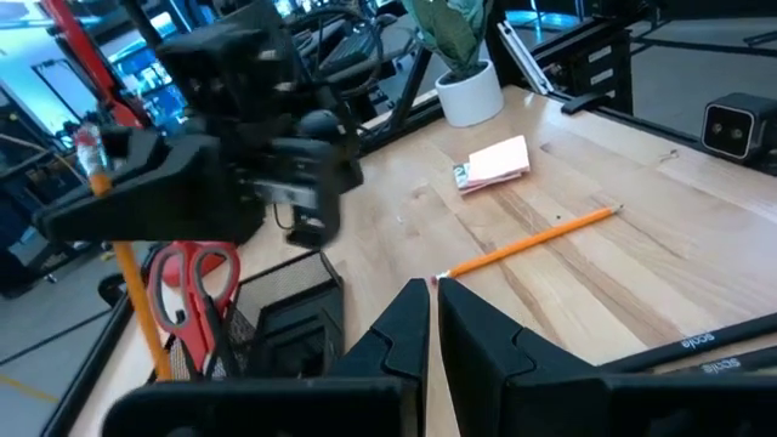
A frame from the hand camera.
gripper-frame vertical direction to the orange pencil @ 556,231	down
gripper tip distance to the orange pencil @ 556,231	293 millimetres
